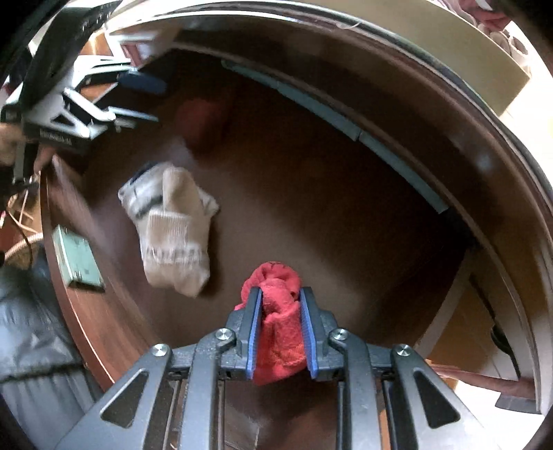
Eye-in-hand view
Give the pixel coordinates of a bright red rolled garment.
(282,328)
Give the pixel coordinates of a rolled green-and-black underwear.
I'd need a view that shows the rolled green-and-black underwear, and this one doesn't.
